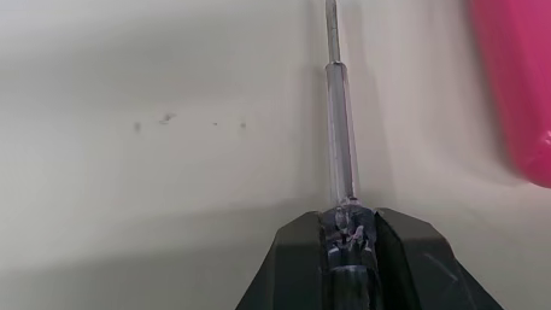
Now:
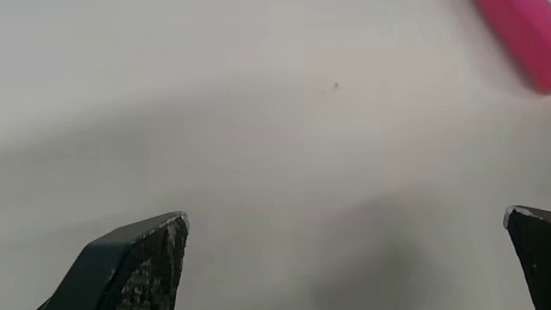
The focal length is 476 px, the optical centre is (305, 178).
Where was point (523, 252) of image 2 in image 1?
on the gripper
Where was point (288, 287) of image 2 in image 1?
out of view
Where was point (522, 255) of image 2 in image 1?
on the gripper
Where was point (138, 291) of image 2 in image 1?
on the gripper
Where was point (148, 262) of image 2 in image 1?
on the gripper
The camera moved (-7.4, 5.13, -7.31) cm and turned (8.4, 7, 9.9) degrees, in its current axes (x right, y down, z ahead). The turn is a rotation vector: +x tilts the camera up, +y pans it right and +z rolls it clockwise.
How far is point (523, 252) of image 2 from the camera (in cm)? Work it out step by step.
Match in image 1: it moves with the camera, so can't triangulate
Depth: about 9.6 cm
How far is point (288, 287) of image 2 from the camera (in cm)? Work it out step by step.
Match in image 1: out of view, so can't triangulate
Depth: about 12.2 cm
